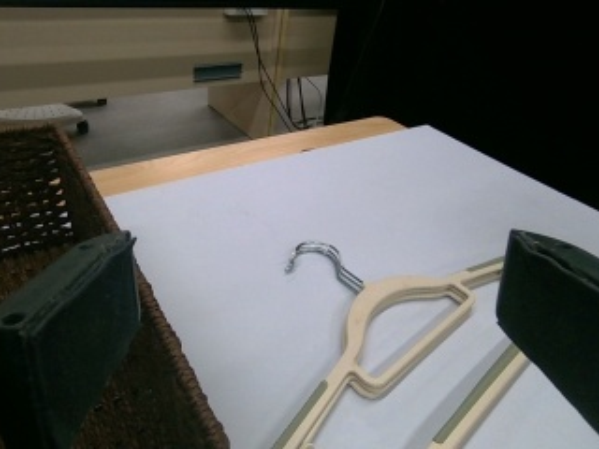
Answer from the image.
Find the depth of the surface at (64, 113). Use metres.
approximately 1.678 m
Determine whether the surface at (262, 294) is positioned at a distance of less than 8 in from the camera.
nope
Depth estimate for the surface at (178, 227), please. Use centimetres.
approximately 42.0 cm
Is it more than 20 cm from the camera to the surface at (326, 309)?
yep
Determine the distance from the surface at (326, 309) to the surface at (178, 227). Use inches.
approximately 7.0 in
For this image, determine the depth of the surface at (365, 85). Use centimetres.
approximately 152.5 cm
